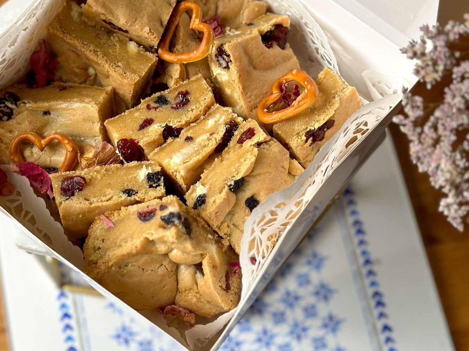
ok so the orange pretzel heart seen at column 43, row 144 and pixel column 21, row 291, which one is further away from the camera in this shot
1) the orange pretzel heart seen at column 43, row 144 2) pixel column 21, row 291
2) pixel column 21, row 291

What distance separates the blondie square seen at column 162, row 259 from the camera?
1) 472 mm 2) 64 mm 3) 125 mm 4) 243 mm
1) 472 mm

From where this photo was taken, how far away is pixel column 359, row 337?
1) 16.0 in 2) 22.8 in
2) 22.8 in

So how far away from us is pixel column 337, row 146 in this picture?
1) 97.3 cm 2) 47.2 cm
2) 47.2 cm

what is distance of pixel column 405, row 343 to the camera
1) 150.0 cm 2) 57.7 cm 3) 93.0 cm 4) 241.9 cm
2) 57.7 cm

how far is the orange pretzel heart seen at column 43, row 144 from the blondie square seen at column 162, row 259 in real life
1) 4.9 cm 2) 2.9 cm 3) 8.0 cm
3) 8.0 cm

